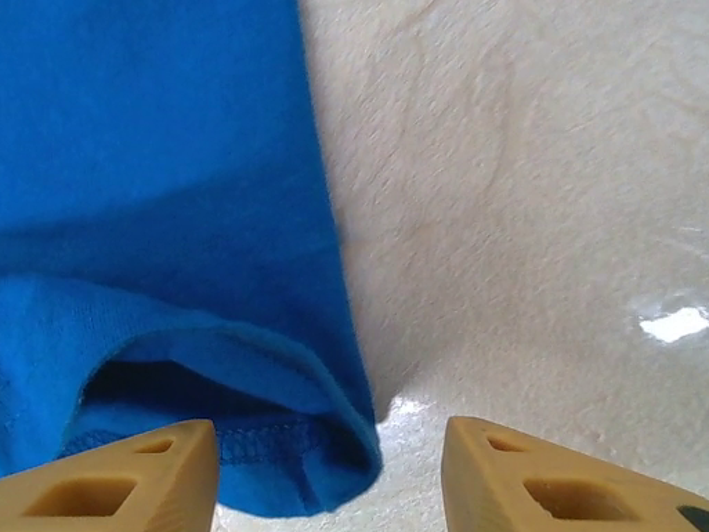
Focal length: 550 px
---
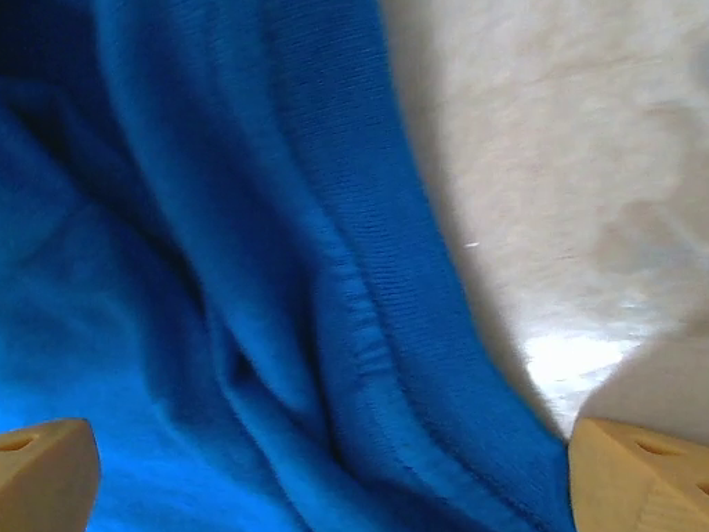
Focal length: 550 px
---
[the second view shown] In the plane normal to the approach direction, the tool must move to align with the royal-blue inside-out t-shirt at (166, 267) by 3 cm left and 2 cm up.
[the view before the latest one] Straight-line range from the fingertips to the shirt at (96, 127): 9 cm.
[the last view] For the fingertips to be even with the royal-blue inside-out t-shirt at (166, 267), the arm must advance 3 cm.
